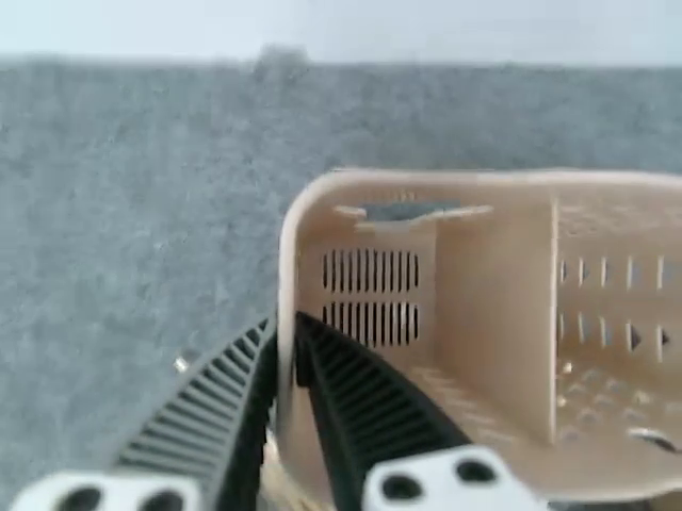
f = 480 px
Query: Can you tell how far point [406, 105] is from the camera? Use meters.
Result: The depth is 0.305 m.
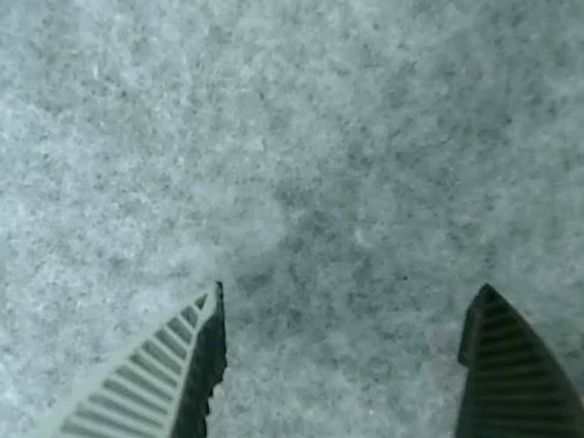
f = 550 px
Query: Can you tell how far point [151, 198] is from the camera? Use meters.
Result: The depth is 0.165 m.
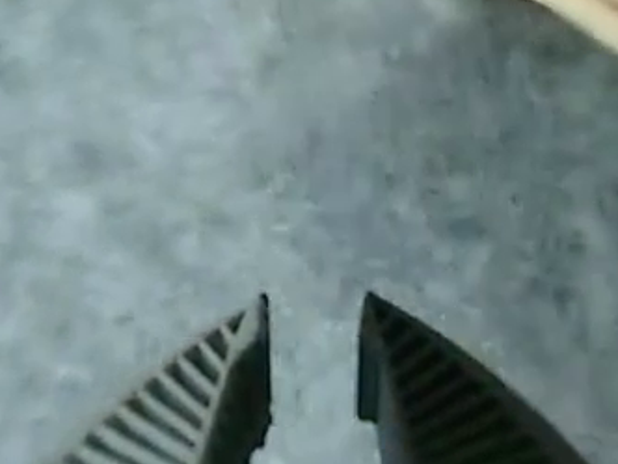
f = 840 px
Query: Can you tell how far point [334, 41] is from the camera? Use meters.
Result: The depth is 0.137 m.
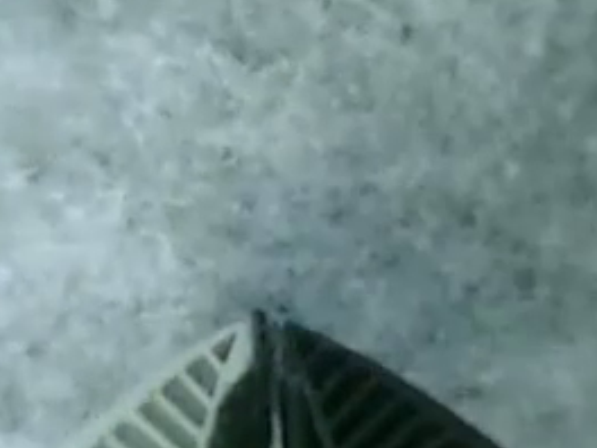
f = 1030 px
Query: Can you tell how far point [326, 270] is from the camera? Use meters.
Result: The depth is 0.154 m.
